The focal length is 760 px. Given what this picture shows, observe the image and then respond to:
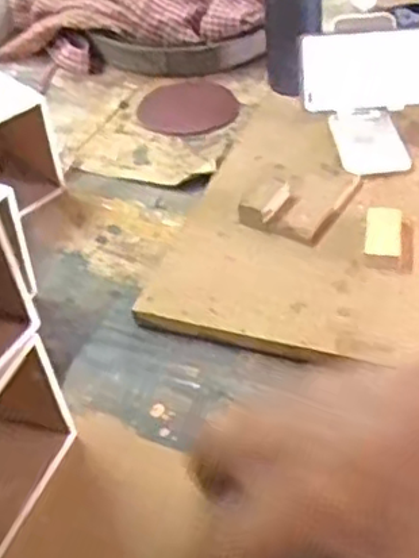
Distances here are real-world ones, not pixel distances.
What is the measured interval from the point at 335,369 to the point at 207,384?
0.10 m

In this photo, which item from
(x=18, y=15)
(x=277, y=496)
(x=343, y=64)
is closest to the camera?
(x=277, y=496)

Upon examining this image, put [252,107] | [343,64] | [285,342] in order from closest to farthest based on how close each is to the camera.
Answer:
[285,342]
[343,64]
[252,107]

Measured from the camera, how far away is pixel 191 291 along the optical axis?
2.100 ft

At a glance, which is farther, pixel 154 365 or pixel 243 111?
pixel 243 111

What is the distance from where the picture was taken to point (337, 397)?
0.55 meters

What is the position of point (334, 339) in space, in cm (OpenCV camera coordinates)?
(9.8, 4.7, 58.6)

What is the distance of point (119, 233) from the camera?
73.8cm

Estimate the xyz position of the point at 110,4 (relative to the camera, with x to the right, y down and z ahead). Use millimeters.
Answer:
(-123, -342, 941)

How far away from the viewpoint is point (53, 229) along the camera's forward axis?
0.75 meters

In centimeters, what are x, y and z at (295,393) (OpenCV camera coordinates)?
(6.5, 8.6, 56.9)

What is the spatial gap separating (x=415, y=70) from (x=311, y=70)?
105mm

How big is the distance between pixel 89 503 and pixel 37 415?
0.250ft

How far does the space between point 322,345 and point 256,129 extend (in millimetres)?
329

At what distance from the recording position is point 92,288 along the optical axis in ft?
2.27

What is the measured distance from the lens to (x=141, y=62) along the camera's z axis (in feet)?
3.16

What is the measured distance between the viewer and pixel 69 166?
81.2 centimetres

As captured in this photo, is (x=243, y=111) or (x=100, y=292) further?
(x=243, y=111)

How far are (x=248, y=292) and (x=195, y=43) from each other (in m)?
0.43

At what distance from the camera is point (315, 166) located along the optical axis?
2.437 ft

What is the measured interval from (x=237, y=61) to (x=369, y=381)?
1.711 ft

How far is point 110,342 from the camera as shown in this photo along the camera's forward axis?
2.095 feet

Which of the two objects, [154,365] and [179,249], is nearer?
[154,365]
